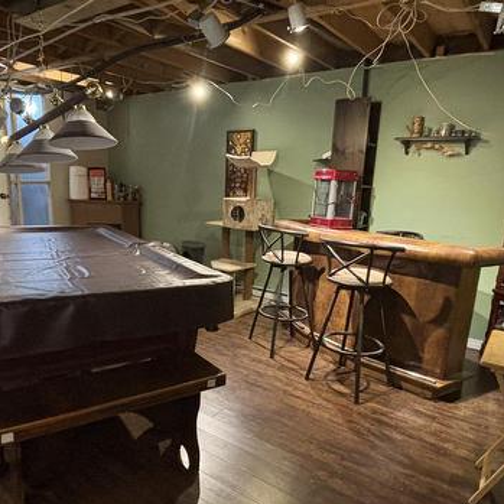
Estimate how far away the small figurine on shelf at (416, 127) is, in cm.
355.3
